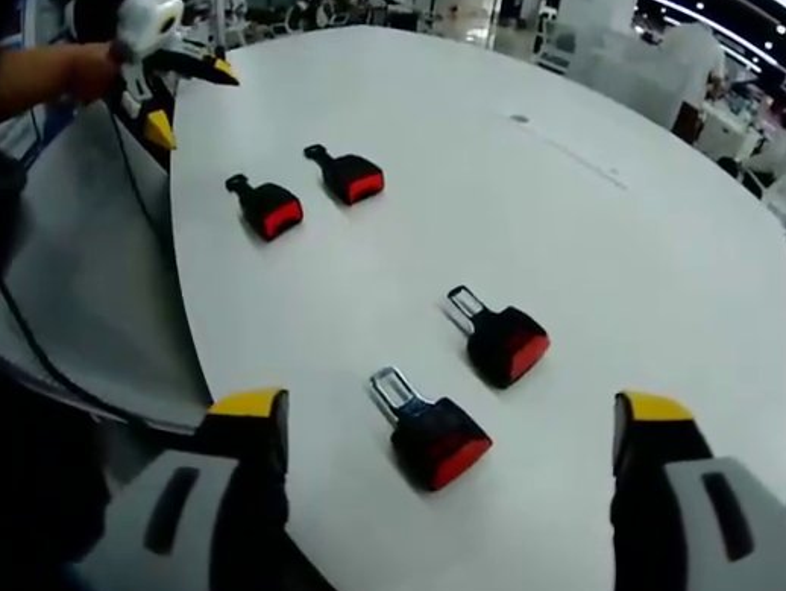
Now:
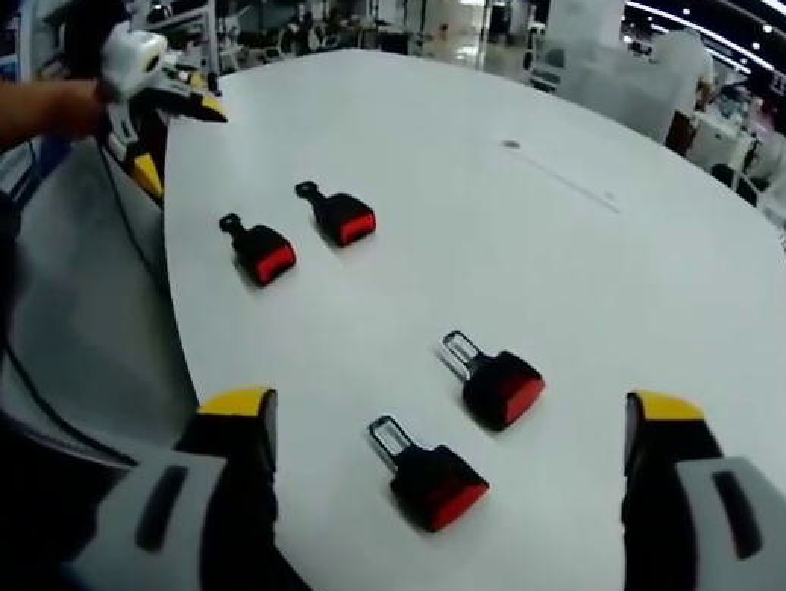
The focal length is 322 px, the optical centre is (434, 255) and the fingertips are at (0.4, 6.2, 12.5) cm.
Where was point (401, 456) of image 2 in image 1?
[403, 409]
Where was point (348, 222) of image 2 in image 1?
[356, 181]
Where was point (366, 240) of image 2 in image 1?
[374, 199]
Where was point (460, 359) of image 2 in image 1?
[465, 313]
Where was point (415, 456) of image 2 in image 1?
[417, 409]
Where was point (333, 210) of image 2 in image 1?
[341, 170]
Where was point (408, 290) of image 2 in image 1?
[414, 247]
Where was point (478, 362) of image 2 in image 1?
[483, 317]
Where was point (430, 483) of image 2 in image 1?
[431, 439]
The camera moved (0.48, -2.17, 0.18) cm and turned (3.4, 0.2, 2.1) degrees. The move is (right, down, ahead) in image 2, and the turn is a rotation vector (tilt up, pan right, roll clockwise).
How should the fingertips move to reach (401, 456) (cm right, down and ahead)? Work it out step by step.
In image 1: (403, 409)
Lens distortion: too large to triangulate
Estimated depth: about 18.4 cm
Right of the camera: about -2.2 cm
Down from the camera: about 13.5 cm
From the fingertips = (right, down, depth) - fingertips = (-2.2, 13.5, 18.4) - (0.4, 6.2, 12.5) = (-2.6, 7.3, 5.9) cm
Between the fingers? no
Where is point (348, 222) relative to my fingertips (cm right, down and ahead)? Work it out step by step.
In image 1: (356, 181)
Lens distortion: too large to triangulate
Estimated depth: about 32.6 cm
Right of the camera: about -9.0 cm
Down from the camera: about -3.4 cm
From the fingertips = (right, down, depth) - fingertips = (-9.0, -3.4, 32.6) - (0.4, 6.2, 12.5) = (-9.4, -9.6, 20.1) cm
Between the fingers? no
